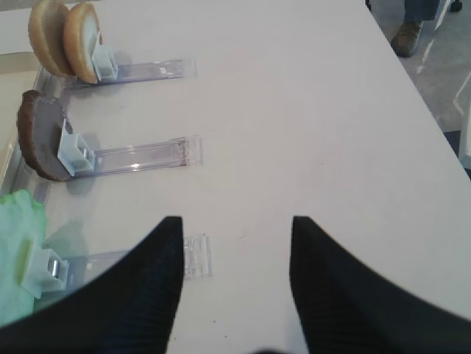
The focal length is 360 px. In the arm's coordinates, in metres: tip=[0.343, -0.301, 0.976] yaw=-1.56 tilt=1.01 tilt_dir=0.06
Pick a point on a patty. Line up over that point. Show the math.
Patty: at (40, 136)
Going straight down, the gripper lands at: (253, 349)
Gap right in the image ≈ -0.188 m
Gap up in the image ≈ 0.166 m
Image right, in the arm's axes = (cos(yaw), sin(yaw)) = (cos(-1.56), sin(-1.56)) = (0.011, -1.000)
Image up, in the arm's axes = (-sin(yaw), cos(yaw)) = (1.000, 0.011)
Move = gap right × image right + gap up × image up = -0.188 × (0.011, -1.000) + 0.166 × (1.000, 0.011) = (0.164, 0.190) m
Target = tip + move = (0.343, -0.301) + (0.164, 0.190) = (0.507, -0.111) m
Distance to move = √(0.164² + 0.190²) = 0.251 m
Lined up to begin with (within 0.02 m)? 0.251 ≥ 0.02, so no
